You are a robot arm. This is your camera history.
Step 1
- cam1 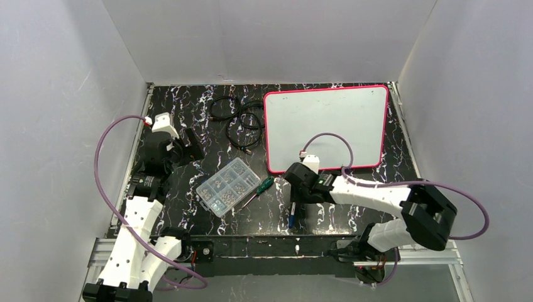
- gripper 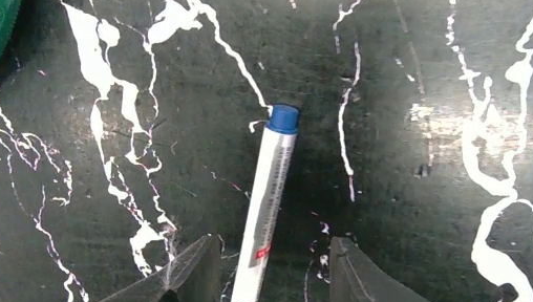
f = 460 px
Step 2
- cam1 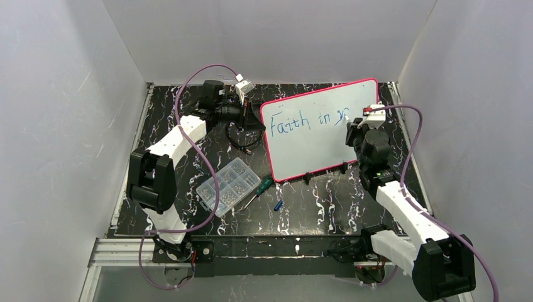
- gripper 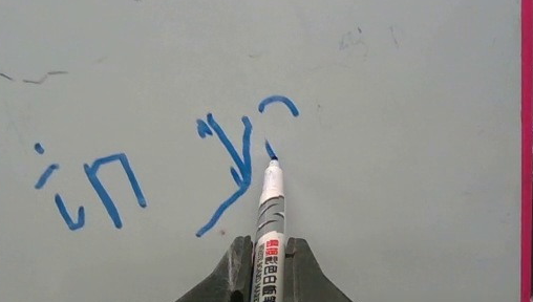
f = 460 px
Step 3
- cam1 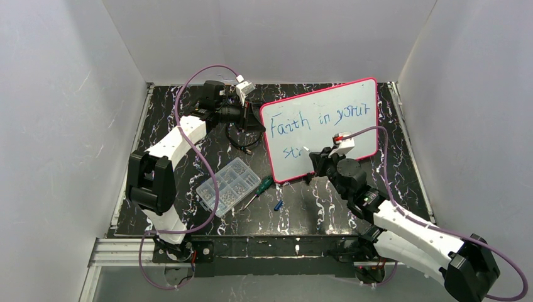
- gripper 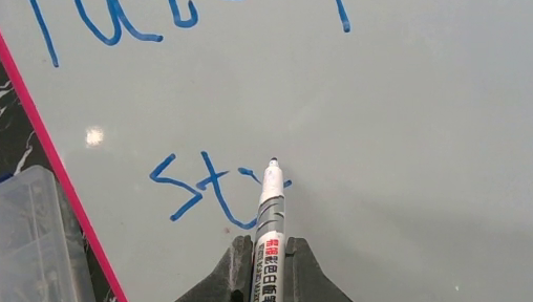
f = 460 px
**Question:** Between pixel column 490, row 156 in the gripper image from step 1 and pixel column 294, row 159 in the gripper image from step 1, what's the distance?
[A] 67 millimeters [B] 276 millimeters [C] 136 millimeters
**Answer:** [A] 67 millimeters

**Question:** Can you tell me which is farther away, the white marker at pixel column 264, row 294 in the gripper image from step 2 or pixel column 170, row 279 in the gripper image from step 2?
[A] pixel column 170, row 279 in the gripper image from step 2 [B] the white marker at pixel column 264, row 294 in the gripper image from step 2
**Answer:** [A] pixel column 170, row 279 in the gripper image from step 2

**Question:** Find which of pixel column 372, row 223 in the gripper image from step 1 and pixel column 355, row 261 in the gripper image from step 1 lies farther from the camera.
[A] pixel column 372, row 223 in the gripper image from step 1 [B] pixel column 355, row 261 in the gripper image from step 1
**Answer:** [A] pixel column 372, row 223 in the gripper image from step 1

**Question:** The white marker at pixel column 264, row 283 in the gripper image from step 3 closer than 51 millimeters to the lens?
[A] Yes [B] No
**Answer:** [B] No

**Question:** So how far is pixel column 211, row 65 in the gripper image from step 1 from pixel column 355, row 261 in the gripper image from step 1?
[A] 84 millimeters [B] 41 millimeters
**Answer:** [A] 84 millimeters

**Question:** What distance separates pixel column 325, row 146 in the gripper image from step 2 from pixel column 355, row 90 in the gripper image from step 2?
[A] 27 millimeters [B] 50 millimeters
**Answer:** [A] 27 millimeters

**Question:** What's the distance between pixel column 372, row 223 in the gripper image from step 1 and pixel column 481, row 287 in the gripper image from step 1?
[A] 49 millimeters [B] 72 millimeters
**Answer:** [A] 49 millimeters

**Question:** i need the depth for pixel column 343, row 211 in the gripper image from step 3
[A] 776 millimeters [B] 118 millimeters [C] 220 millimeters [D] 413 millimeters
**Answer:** [C] 220 millimeters

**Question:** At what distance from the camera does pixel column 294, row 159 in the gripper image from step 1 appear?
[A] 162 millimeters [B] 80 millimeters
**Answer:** [A] 162 millimeters

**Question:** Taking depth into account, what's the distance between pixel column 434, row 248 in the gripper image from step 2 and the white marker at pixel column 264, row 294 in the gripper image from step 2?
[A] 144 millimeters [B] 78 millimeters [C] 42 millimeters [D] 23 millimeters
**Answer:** [A] 144 millimeters

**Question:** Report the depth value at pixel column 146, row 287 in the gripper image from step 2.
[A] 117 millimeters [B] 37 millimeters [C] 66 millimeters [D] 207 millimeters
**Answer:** [D] 207 millimeters

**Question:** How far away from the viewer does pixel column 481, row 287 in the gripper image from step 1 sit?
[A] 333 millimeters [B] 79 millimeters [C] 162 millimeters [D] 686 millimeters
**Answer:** [C] 162 millimeters

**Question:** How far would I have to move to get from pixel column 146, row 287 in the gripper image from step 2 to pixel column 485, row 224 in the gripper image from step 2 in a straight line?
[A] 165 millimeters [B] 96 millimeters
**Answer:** [A] 165 millimeters

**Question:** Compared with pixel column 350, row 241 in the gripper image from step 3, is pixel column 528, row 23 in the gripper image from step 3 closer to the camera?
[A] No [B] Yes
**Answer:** [B] Yes

